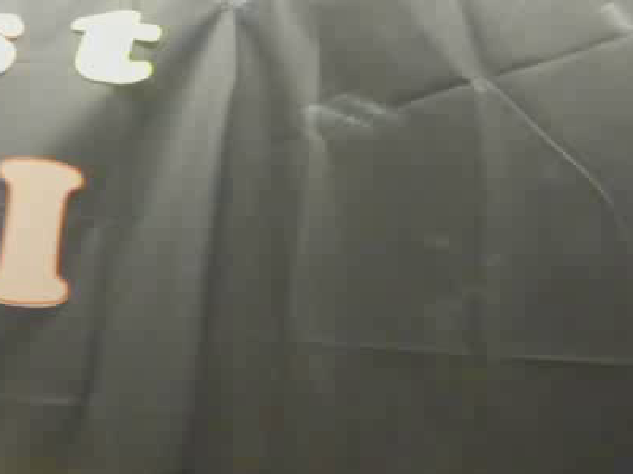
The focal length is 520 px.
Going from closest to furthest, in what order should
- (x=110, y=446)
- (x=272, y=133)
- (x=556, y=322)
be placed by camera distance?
(x=556, y=322)
(x=110, y=446)
(x=272, y=133)

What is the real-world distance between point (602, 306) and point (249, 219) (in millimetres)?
547

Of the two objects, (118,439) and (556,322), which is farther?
(118,439)

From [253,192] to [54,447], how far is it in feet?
1.864

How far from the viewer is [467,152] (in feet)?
2.196

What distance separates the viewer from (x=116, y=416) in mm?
685

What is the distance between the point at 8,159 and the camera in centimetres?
67.8

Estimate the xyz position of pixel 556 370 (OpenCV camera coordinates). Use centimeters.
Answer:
(29.7, 16.0, 54.4)

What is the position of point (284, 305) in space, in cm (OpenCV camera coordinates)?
(-4.7, 11.5, 74.7)

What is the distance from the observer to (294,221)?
0.775 metres

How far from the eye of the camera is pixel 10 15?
70.4 centimetres

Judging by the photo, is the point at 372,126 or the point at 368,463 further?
the point at 372,126

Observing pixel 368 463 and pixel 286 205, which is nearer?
pixel 368 463

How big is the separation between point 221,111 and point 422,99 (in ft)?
1.151

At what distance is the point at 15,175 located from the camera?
676mm

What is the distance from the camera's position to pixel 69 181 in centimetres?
72.9

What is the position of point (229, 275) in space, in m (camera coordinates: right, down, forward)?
(-0.139, 0.068, 0.796)

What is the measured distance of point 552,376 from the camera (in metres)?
0.544

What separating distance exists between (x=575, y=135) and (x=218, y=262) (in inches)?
22.97

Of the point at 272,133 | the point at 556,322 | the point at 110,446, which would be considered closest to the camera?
the point at 556,322

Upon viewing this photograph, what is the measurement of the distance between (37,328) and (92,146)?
1.156 feet

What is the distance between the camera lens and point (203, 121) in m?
0.838

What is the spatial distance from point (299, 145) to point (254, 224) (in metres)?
0.163
